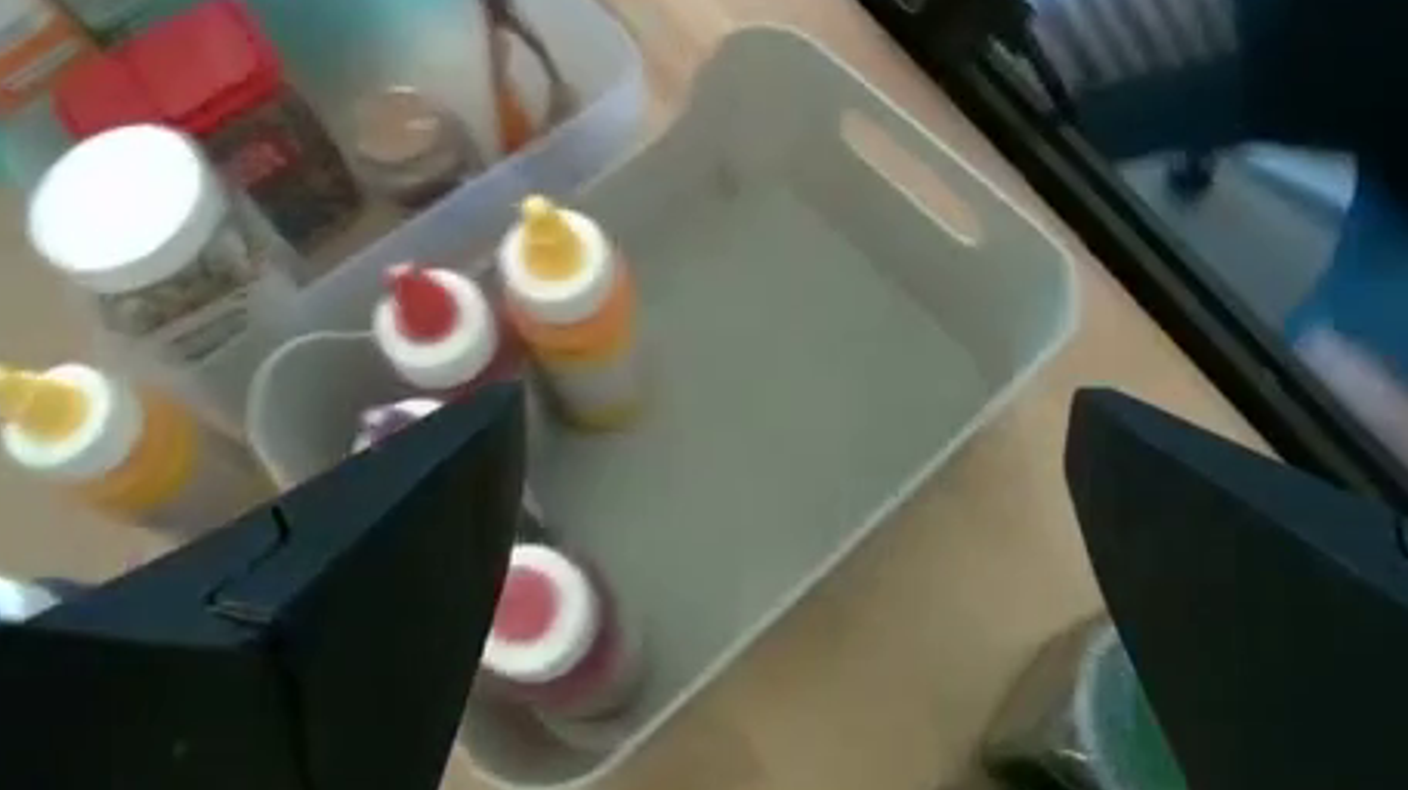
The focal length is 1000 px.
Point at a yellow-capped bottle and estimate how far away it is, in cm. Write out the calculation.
Location: (106, 439)
Edges: (95, 503), (141, 392)
Apparent size = sqrt((141 - 95)**2 + (503 - 392)**2) = 120 px
True size ~ 2.9 cm
Distance from the camera = focal length * true size / apparent size = 1000 * 2.9 / 120 = 24.2 cm
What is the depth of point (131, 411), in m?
0.255
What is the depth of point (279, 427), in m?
0.264
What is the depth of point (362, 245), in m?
0.376
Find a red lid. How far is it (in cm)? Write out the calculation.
Location: (427, 307)
Edges: (416, 267), (434, 342)
Apparent size = sqrt((434 - 416)**2 + (342 - 267)**2) = 77 px
True size ~ 1.9 cm
Distance from the camera = focal length * true size / apparent size = 1000 * 1.9 / 77 = 24.7 cm
